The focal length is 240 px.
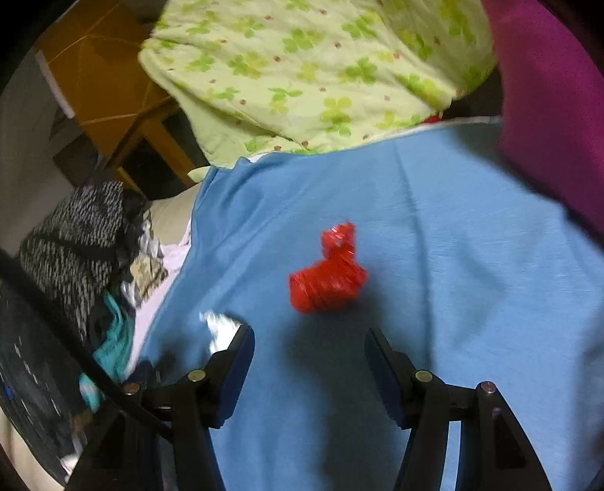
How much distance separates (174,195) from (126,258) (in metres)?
0.395

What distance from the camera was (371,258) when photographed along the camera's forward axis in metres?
0.262

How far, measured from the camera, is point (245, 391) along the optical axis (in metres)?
0.227

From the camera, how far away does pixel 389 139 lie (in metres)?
0.465

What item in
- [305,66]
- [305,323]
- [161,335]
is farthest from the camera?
[305,66]

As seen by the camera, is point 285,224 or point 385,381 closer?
point 385,381

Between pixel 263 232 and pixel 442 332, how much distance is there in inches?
13.17

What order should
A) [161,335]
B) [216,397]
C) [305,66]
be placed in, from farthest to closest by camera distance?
[305,66] → [161,335] → [216,397]

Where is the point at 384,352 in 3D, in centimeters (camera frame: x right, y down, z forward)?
(3.6, 4.6, 9.0)

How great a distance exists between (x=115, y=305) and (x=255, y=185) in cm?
49.6

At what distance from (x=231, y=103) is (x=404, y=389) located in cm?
79.3

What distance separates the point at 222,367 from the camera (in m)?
0.080

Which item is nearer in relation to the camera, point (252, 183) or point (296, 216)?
point (296, 216)

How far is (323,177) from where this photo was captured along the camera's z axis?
1.517 ft

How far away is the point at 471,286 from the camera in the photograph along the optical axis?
6.79 inches

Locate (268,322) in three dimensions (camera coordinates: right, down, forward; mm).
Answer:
(-41, 94, 277)

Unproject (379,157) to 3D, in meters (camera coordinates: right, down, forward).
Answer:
(0.149, -0.174, 0.423)

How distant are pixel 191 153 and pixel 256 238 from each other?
68.7 centimetres

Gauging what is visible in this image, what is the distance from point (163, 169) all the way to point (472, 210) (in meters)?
1.011

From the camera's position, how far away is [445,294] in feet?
0.600

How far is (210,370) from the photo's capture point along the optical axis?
3.06 inches

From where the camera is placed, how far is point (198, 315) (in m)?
0.348

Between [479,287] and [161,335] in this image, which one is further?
[161,335]
